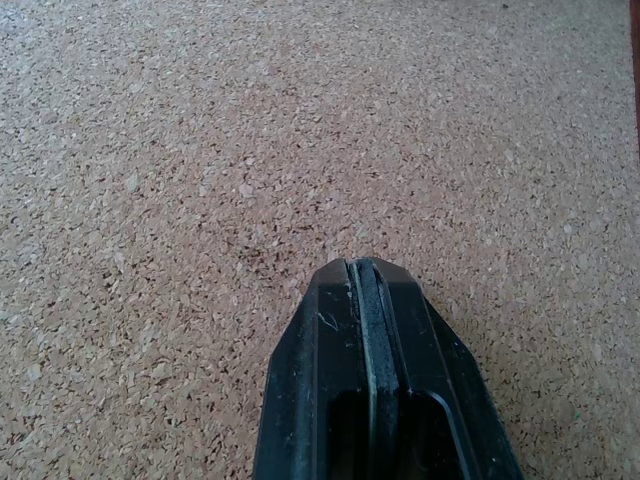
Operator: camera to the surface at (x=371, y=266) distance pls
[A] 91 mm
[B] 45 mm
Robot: A
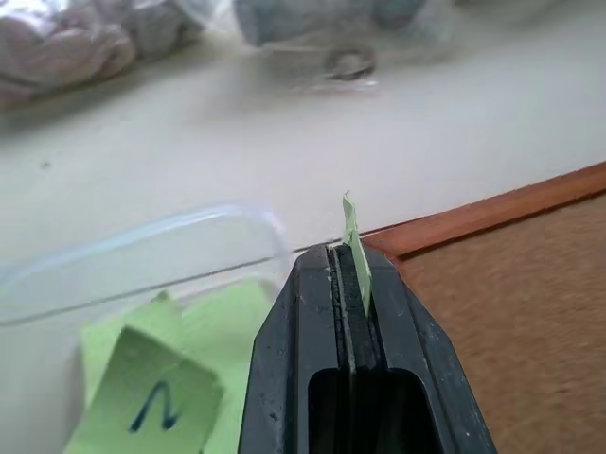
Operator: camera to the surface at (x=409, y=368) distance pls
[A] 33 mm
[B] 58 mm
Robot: B
